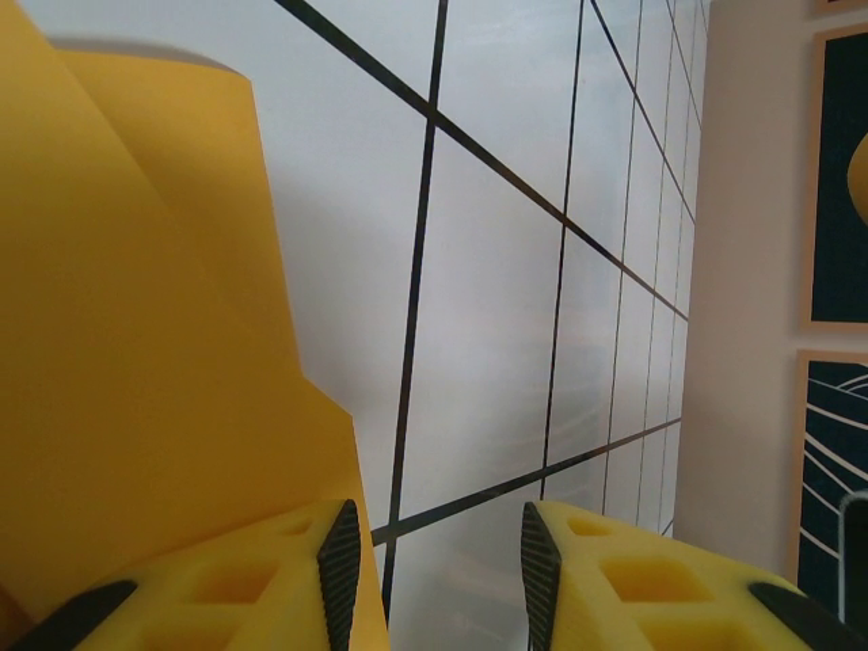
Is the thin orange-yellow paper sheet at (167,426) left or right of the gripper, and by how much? Left by 0.037 meters
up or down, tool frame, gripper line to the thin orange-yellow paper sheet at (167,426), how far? Up by 0.028 meters
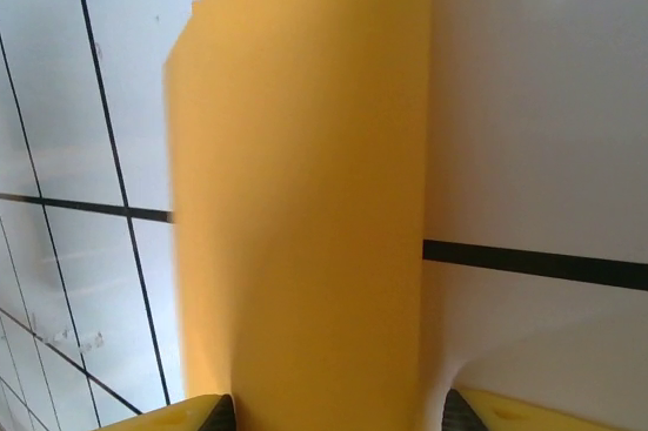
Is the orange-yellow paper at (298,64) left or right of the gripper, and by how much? Left by 0.007 meters
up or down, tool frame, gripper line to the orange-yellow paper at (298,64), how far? Up by 0.065 meters
